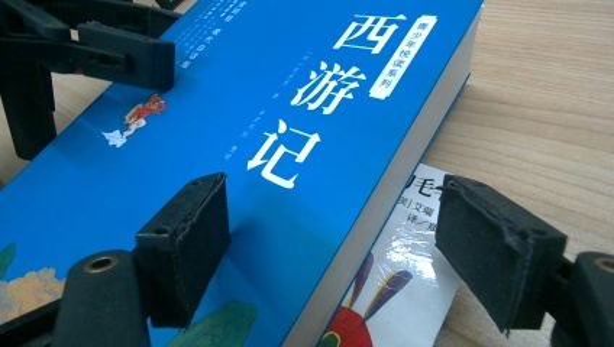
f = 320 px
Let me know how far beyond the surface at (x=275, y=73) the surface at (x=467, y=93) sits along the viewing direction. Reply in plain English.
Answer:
The surface at (x=467, y=93) sits deeper in the scene than the surface at (x=275, y=73), by 3.0 centimetres.
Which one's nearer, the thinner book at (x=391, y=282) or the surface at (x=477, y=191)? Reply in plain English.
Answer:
Depth-wise, of the thinner book at (x=391, y=282) and the surface at (x=477, y=191), the nearer is the surface at (x=477, y=191).
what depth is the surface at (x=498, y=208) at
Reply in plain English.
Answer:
The surface at (x=498, y=208) has a depth from the camera of 6.9 centimetres.
